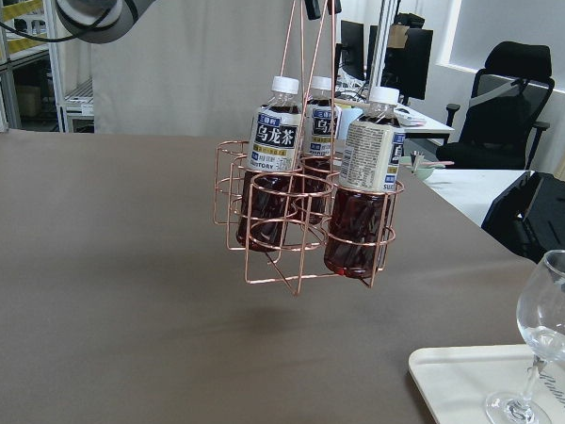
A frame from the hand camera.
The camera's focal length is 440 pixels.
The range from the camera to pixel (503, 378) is 53.6 centimeters.
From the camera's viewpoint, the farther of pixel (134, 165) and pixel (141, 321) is pixel (134, 165).
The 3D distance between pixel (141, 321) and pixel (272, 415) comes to 22.6 centimeters.
